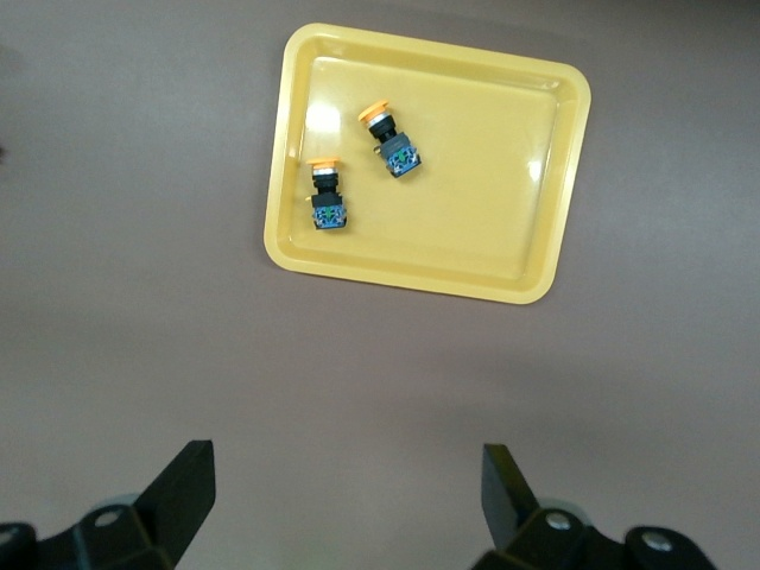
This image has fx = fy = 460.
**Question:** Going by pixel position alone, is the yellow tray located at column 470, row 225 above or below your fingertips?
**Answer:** above

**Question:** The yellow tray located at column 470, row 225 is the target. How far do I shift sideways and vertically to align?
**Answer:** 11.8 cm to the right / 8.8 cm up

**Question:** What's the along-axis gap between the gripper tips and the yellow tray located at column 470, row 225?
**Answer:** 39.0 cm

